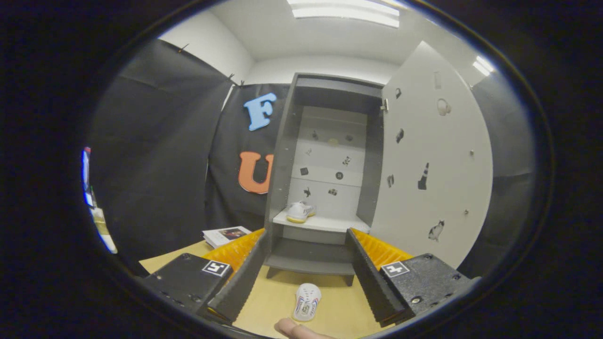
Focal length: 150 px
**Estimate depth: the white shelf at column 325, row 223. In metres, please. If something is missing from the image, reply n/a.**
0.547

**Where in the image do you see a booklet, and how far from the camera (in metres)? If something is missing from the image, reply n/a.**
column 225, row 235, 0.687 m

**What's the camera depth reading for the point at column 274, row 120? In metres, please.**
1.069

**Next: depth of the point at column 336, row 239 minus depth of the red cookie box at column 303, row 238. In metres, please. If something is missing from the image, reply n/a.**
n/a

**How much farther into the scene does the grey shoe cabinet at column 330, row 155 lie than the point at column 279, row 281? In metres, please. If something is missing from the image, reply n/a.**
0.283

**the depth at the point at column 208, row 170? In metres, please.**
1.058

